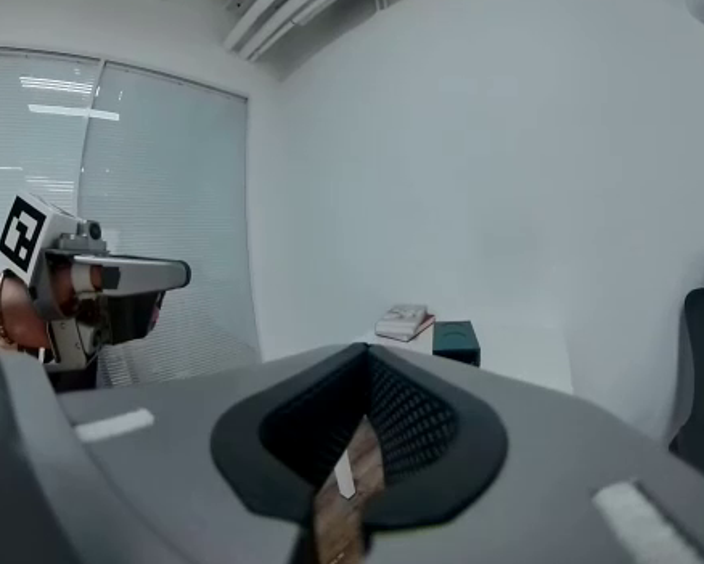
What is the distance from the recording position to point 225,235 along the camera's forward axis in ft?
5.180

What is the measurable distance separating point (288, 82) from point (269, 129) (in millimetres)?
475

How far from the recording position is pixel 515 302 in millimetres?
901

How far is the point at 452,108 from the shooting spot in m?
0.874

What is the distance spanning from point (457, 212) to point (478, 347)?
1.924ft

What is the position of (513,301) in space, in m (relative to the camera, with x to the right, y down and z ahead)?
(0.664, 0.105, 0.904)

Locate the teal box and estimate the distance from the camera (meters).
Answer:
[457, 338], 0.810 meters

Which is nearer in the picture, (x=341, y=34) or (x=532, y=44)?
(x=532, y=44)

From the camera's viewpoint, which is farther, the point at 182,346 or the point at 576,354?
the point at 182,346

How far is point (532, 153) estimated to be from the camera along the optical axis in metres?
0.719

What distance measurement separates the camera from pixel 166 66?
1017mm

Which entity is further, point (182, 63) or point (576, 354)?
point (182, 63)

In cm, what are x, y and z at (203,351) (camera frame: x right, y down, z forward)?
(-99.2, 49.6, 153.6)

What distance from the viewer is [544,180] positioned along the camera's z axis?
72.1cm

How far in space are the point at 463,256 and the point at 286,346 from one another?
142.6 cm

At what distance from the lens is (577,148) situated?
0.601m

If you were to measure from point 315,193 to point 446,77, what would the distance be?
3.500 ft

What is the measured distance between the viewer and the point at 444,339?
81.6cm
